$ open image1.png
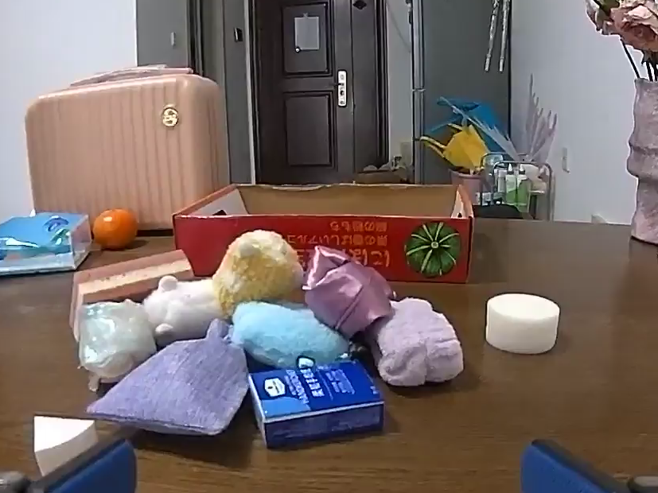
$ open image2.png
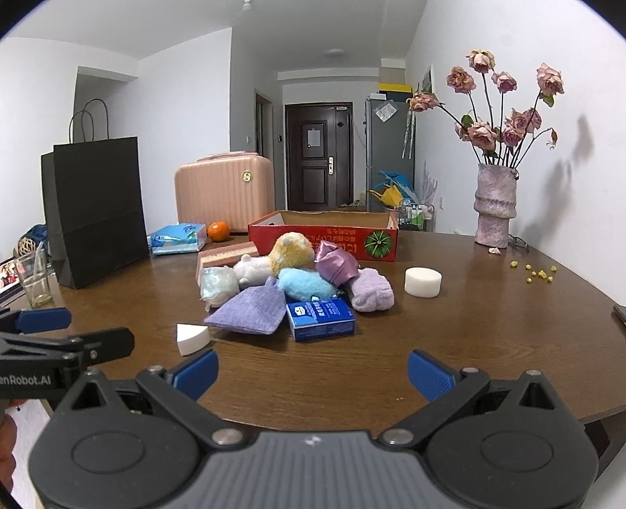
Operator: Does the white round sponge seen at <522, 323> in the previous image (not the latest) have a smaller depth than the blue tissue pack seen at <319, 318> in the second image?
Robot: No
